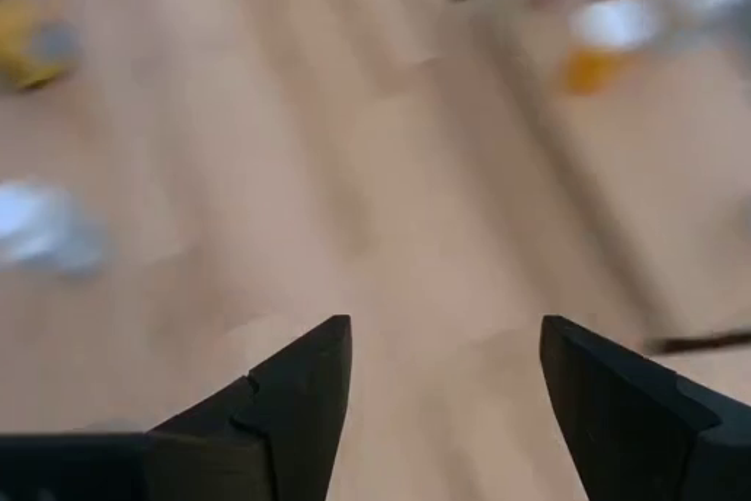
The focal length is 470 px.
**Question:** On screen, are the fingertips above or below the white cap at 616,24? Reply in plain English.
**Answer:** The fingertips appear below the white cap at 616,24 in the picture.

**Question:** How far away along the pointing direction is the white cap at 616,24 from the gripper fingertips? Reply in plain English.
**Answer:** The axial distance from the jaws to the white cap at 616,24 is 30.1 centimetres.

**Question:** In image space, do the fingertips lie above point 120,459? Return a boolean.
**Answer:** True.

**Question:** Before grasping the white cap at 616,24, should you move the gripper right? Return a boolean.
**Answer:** True

